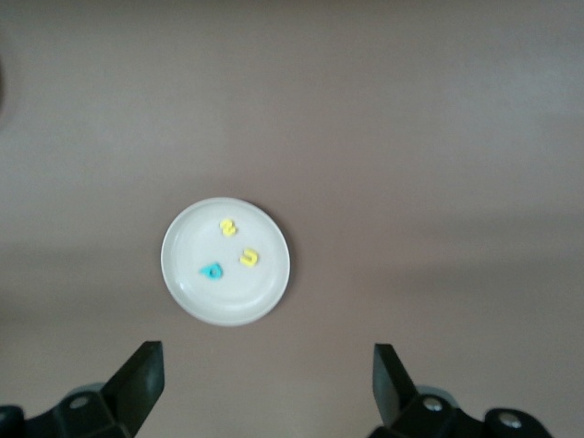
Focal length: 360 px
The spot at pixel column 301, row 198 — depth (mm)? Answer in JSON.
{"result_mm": 542}

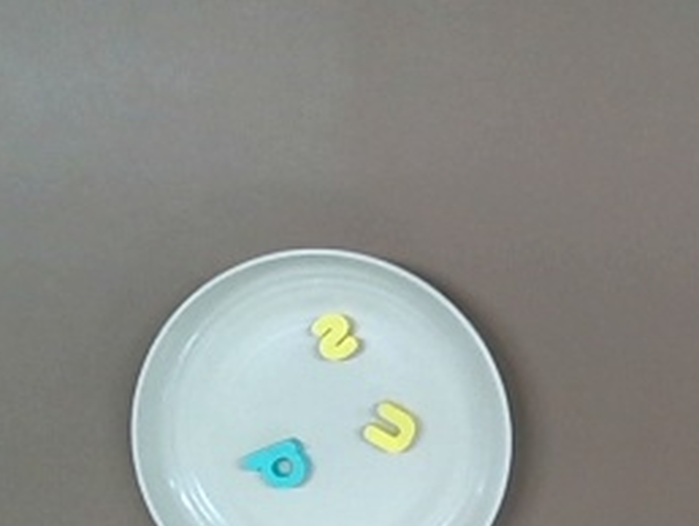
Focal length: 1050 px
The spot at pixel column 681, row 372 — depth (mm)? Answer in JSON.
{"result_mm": 536}

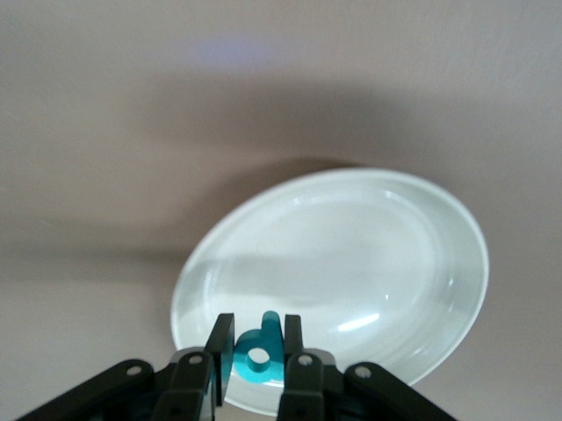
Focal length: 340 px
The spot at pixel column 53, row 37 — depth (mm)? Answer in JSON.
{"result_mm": 148}

